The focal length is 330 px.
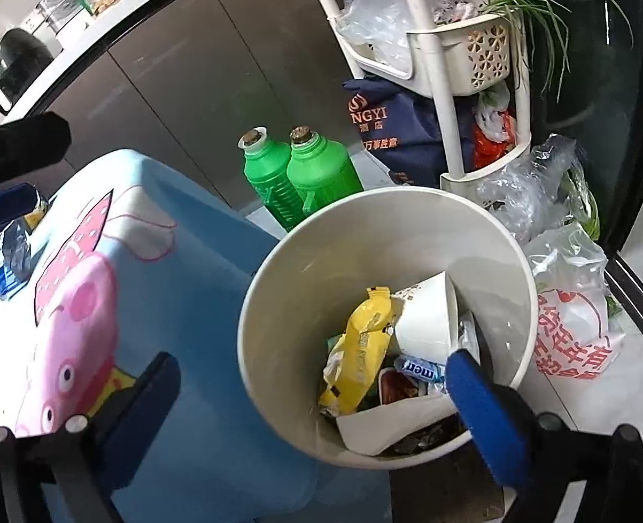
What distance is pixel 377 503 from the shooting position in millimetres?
348

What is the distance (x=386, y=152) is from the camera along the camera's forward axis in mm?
658

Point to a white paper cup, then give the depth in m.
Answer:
[425, 322], 0.275 m

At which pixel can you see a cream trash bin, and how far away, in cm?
(260, 289), 24.8 cm

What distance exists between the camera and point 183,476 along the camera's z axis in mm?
158

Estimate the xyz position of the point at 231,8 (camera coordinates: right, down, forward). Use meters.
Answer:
(-0.223, -0.637, 0.621)

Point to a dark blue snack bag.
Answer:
[5,256]

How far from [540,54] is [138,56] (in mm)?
891

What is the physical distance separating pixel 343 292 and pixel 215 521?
0.757 feet

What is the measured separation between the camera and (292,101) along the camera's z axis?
865mm

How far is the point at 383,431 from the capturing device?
0.206 meters

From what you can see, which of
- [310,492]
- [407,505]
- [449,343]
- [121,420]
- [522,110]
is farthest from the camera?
[522,110]

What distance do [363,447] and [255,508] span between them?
98 millimetres

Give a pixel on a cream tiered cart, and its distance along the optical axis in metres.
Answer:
(425, 27), 0.345 metres

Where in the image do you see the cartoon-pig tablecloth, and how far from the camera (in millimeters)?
(185, 310), 214 millimeters

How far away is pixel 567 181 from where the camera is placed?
1.441 feet

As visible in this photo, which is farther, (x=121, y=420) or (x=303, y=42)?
(x=303, y=42)

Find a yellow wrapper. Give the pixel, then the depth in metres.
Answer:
(367, 332), 0.285 metres

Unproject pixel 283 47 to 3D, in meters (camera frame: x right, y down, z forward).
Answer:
(-0.101, -0.576, 0.743)

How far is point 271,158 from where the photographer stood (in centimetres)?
68.8

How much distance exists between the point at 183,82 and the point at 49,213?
53.8 cm

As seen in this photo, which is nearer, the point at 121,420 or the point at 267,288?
the point at 121,420

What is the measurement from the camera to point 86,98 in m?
0.626
